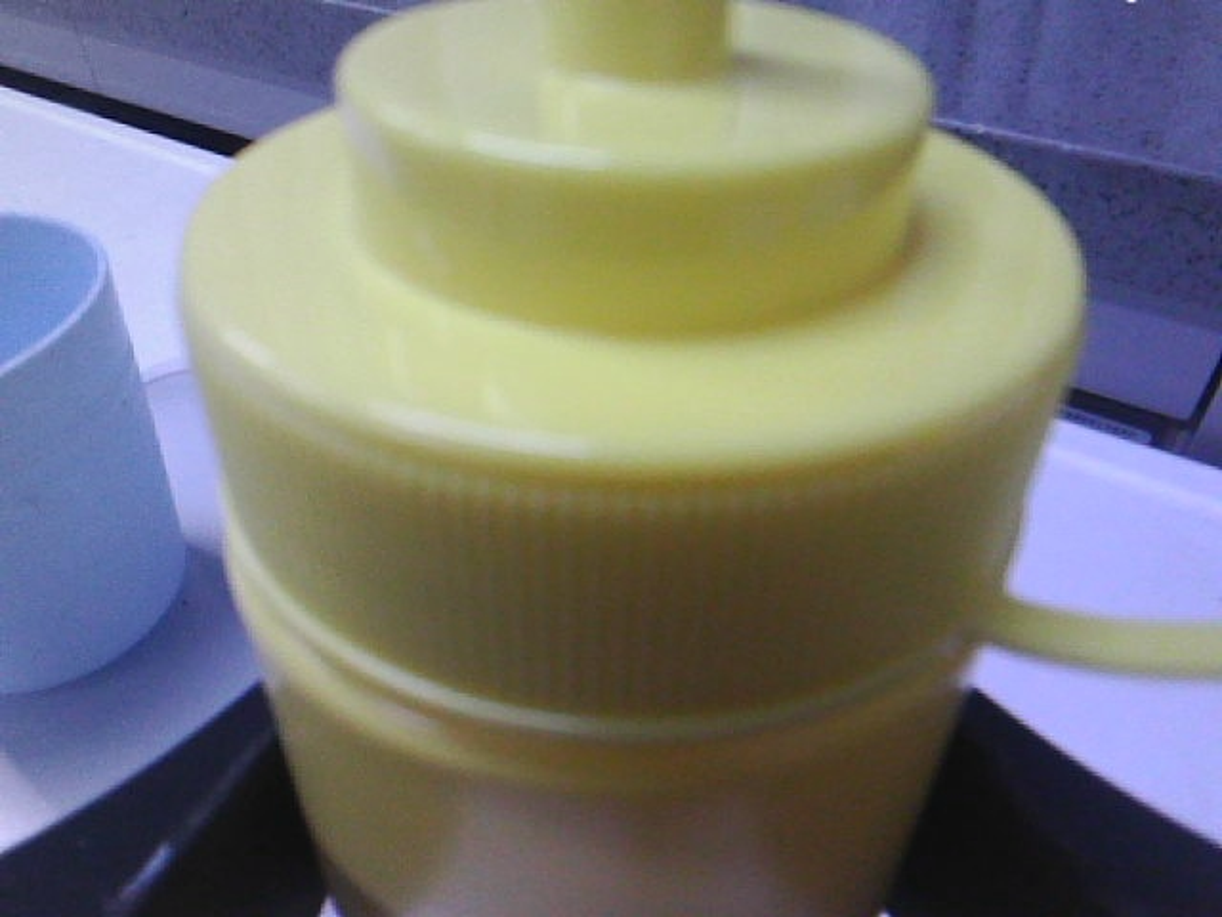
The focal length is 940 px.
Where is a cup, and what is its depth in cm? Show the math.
Pixel: (90, 539)
Opposite edges: (92, 239), (92, 669)
Size in the image = 669 − 239 = 430 px
Real size ≈ 9.2 cm
Depth = focal length × real size / size in the image = 940 × 9.2 / 430 = 20.1 cm
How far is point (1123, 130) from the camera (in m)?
0.282
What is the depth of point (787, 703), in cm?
5.9
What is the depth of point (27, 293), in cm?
20.3
